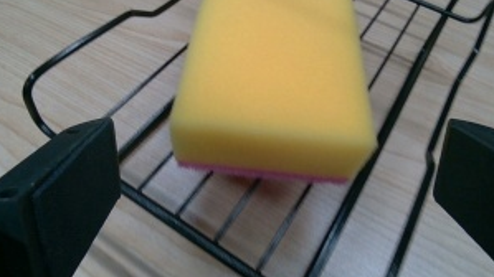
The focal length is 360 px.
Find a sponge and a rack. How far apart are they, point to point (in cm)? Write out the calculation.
Sponge: at (270, 117), depth ≈ 12.0 cm
Rack: at (166, 188), depth ≈ 17.3 cm
Gap in the image plane ≈ 5.8 cm
Depth gap = 17.3 - 12.0 = 5.3 cm
Straight-line distance = √(gap in the image plane² + depth gap²) = √(5.8² + 5.3²) = 7.9 cm
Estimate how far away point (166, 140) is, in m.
0.19
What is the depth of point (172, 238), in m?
0.16
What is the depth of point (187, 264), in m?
0.15
